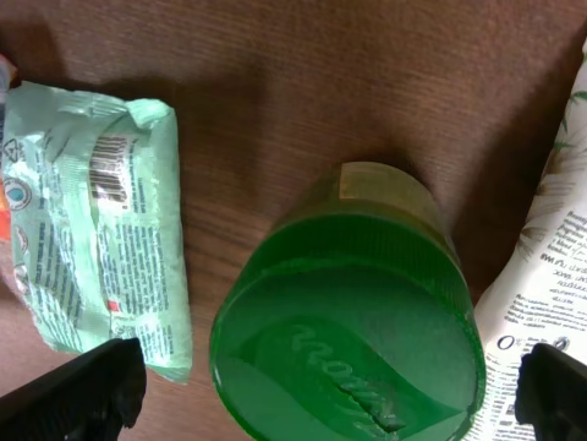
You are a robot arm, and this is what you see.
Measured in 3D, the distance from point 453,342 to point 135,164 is 117 mm.
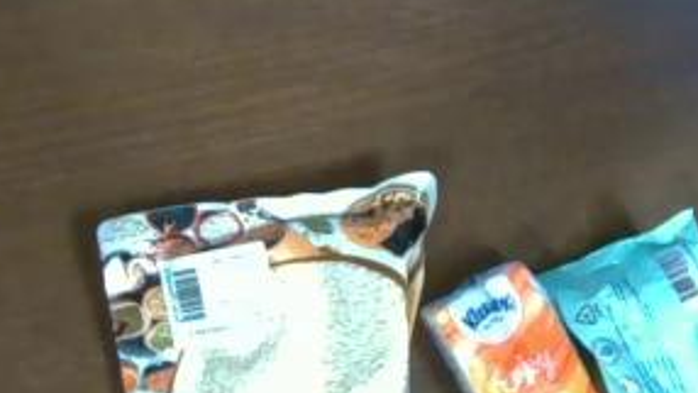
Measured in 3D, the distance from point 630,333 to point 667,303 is 21 mm.
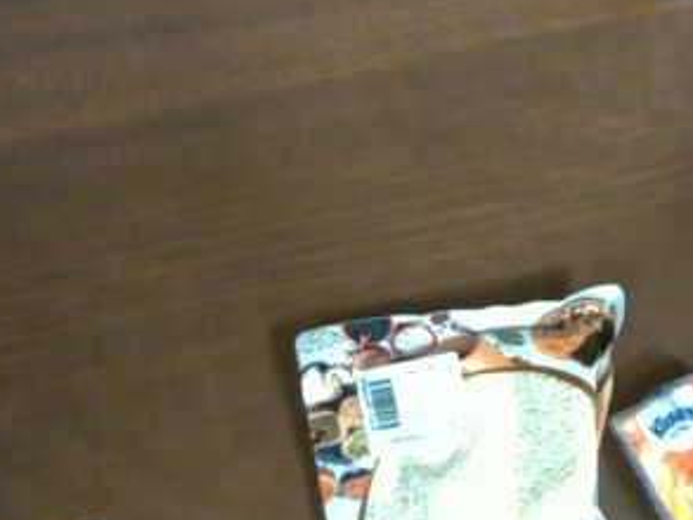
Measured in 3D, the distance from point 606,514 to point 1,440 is 282 mm.
